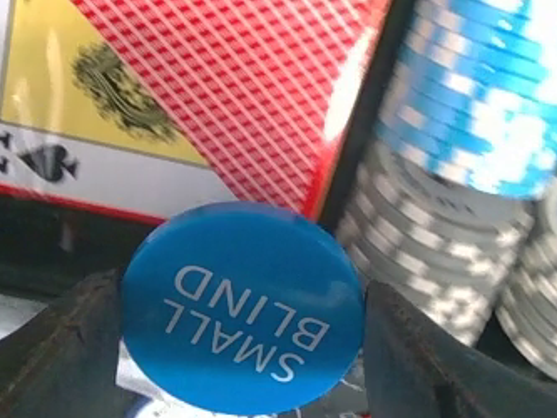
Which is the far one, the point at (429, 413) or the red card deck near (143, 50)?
The red card deck near (143, 50).
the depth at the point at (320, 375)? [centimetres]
Around 15.0 cm.
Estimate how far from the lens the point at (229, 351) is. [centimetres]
Around 14.7 cm.
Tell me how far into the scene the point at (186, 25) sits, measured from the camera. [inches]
Around 5.7 in.
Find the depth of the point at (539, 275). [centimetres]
Around 16.8 cm.
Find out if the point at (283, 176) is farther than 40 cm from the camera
No.
